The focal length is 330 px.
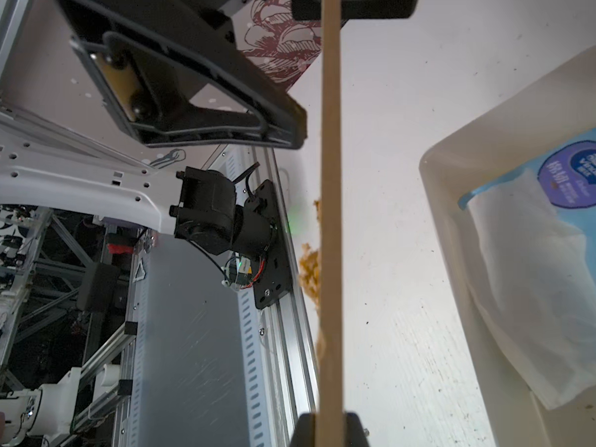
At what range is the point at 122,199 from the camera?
0.375m

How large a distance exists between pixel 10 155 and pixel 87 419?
0.737 m

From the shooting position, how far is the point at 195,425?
1.678 feet

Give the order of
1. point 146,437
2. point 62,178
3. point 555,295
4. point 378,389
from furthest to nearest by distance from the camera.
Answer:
point 146,437 > point 62,178 > point 378,389 > point 555,295

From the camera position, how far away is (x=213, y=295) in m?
0.587

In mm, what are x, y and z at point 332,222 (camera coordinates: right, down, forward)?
(9, 0, 81)

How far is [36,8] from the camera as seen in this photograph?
0.541 m

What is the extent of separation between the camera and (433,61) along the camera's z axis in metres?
0.388

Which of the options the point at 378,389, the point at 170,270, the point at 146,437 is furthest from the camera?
the point at 170,270

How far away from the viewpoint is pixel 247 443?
0.419 meters

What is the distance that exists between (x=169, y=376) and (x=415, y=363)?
0.490 metres

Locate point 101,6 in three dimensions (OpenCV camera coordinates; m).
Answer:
(-0.045, -0.047, 0.083)

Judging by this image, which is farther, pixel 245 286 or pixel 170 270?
pixel 170 270

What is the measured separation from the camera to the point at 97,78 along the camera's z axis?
0.104 meters

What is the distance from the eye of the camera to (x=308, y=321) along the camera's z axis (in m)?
0.416

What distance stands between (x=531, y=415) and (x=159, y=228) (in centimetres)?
38.3

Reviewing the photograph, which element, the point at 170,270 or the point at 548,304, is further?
the point at 170,270

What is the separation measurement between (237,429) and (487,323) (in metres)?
0.375

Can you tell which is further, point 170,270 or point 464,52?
point 170,270

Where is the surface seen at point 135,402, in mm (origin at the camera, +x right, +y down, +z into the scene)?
(-323, 338, 684)

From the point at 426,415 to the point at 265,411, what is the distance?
0.216 m

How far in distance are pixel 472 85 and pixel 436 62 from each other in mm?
63

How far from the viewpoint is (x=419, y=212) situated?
13.34 inches
